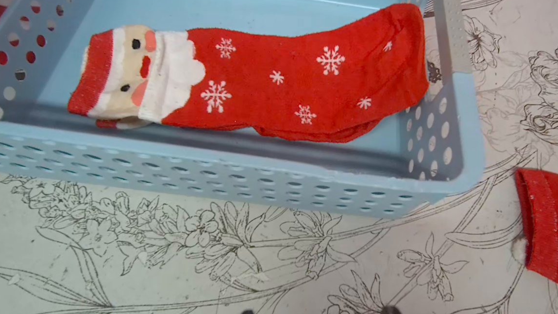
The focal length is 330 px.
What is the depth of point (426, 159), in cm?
19.6
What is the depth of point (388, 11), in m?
0.231
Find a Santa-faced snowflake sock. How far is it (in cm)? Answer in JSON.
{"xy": [313, 87], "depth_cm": 24.2}
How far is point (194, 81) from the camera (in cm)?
23.5
